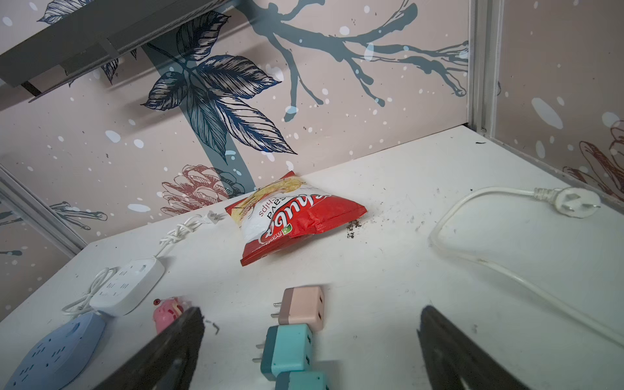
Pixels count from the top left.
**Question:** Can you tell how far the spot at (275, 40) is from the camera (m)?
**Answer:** 0.46 meters

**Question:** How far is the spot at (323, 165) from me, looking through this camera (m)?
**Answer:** 0.58 meters

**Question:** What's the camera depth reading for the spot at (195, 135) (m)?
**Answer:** 0.56 meters

